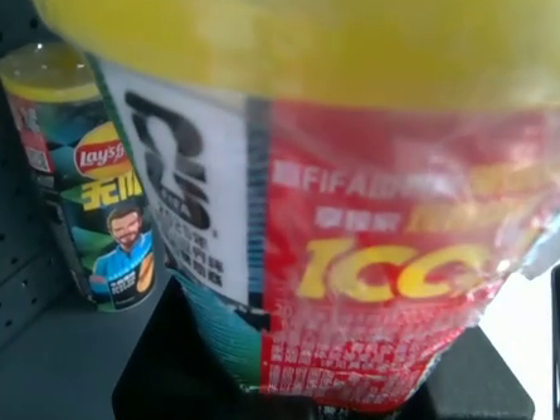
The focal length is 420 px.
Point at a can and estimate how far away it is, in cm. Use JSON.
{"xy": [83, 174], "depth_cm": 24.8}
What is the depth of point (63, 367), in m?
0.304
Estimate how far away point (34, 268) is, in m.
0.312
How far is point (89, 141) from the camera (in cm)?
23.6
